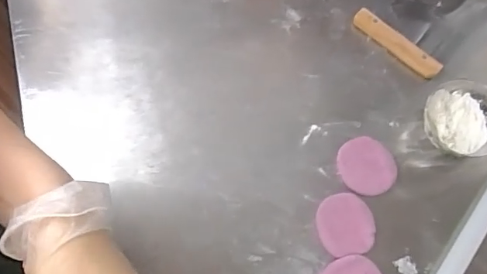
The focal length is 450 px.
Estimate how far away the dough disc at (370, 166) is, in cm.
61.9
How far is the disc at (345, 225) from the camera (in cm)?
59.2
